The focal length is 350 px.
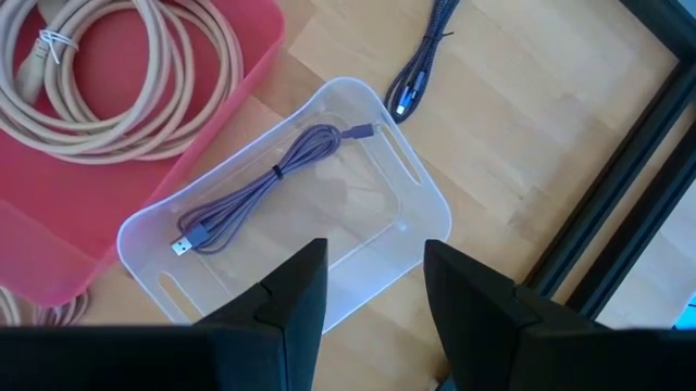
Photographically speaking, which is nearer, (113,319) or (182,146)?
(182,146)

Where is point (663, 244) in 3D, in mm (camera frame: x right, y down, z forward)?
(323, 53, 356)

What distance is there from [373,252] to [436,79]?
16.9cm

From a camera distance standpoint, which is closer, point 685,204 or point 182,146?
point 182,146

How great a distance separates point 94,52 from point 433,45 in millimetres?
278

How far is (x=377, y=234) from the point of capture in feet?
1.066

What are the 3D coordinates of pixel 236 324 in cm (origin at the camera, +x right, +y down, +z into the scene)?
(-1.8, 2.2, 5.8)

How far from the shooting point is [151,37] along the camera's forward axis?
24.4 centimetres

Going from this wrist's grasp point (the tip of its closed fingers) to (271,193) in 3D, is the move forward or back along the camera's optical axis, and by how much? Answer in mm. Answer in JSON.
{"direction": "forward", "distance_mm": 198}

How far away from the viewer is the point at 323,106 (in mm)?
300

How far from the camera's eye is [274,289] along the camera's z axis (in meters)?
0.071

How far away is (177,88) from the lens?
0.866 ft

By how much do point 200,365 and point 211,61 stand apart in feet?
0.982

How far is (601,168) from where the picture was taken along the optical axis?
35.5 centimetres

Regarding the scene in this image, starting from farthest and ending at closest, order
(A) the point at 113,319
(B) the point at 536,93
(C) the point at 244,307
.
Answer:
(B) the point at 536,93 > (A) the point at 113,319 > (C) the point at 244,307

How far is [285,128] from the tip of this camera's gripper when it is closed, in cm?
21.3

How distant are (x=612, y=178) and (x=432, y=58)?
21.6 centimetres

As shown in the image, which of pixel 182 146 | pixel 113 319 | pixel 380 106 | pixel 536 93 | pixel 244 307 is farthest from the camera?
pixel 536 93

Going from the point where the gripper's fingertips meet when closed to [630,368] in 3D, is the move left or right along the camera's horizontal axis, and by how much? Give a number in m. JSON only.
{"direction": "right", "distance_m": 0.021}

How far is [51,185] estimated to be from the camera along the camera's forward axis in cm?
28.4

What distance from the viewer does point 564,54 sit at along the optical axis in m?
0.338

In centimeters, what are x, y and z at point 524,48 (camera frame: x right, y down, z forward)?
(16.9, -13.8, 33.2)

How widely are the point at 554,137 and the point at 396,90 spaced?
0.166 m

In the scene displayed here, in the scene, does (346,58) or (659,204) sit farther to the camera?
(659,204)

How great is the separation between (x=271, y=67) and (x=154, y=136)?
0.109m

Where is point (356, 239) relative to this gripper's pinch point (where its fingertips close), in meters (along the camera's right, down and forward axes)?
(-0.002, 0.023, 0.213)

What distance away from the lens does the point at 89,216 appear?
0.289 meters
